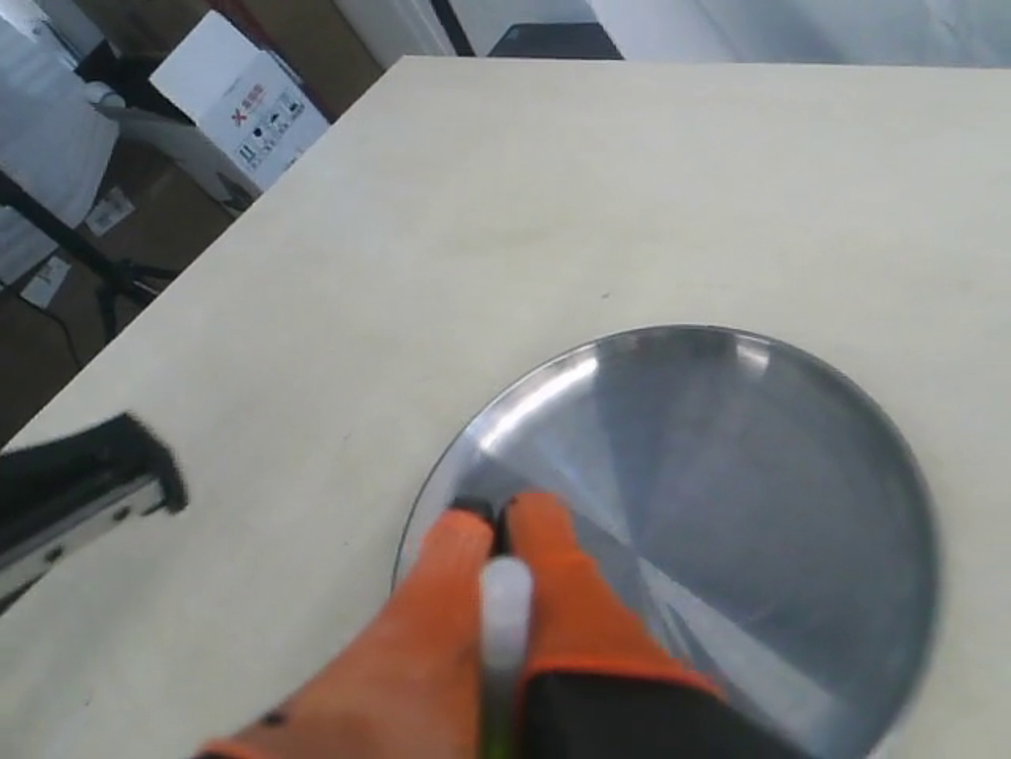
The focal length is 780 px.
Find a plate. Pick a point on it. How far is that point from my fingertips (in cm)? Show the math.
Where the fingertips would meet: pixel (500, 552), depth ≈ 12.0 cm
Plate: pixel (749, 498), depth ≈ 35.7 cm
Forward = object depth − fingertip depth = 35.7 − 12.0 = 23.7 cm
Right of the fingertips ≈ 11.3 cm
Down from the fingertips ≈ 3.8 cm
Total distance = √(forward² + right² + down²) = √(23.7² + 11.3² + 3.8²) = 26.5 cm
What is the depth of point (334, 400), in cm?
56.3
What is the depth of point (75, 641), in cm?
53.4
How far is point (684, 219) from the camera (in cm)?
50.3
